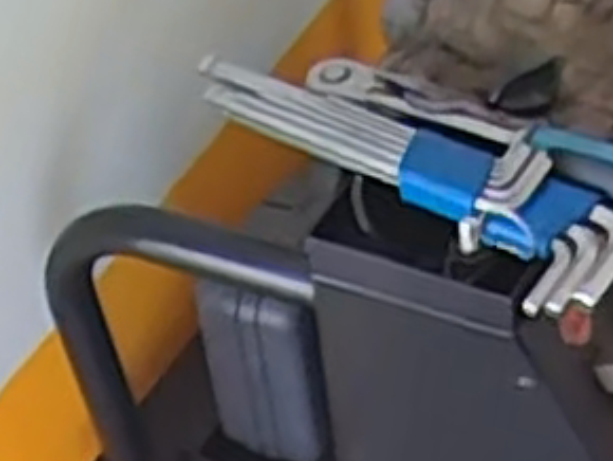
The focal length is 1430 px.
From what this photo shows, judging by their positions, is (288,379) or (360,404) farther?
(288,379)

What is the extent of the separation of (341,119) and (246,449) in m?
0.252

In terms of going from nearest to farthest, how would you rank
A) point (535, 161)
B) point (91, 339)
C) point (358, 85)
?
point (535, 161) < point (358, 85) < point (91, 339)

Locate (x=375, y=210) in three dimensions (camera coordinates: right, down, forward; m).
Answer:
(0.028, -0.008, 0.584)

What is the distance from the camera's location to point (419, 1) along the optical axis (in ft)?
2.182

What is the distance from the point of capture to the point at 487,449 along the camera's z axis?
0.598 metres

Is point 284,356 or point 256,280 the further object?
point 284,356

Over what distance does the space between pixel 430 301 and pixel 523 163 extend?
0.065 metres

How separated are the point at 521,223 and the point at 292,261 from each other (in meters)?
0.112

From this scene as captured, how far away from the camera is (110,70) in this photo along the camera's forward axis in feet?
2.760

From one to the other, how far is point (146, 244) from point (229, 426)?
0.184 meters

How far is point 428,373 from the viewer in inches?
23.11

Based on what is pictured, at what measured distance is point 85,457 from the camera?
0.824 m

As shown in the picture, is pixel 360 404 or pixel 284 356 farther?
pixel 284 356

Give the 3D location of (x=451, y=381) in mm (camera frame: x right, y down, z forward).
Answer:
(59, 62, 580)

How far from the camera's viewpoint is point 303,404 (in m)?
0.746

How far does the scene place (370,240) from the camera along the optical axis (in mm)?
568

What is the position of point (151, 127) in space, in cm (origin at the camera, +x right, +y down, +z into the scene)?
(-9.1, -6.1, 85.0)

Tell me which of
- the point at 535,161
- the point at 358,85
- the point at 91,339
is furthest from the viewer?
the point at 91,339

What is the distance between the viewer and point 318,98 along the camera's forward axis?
61.3 centimetres

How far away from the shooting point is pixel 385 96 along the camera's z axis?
0.612 m

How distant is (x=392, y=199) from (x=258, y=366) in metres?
0.184

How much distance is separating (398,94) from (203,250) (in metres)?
0.110
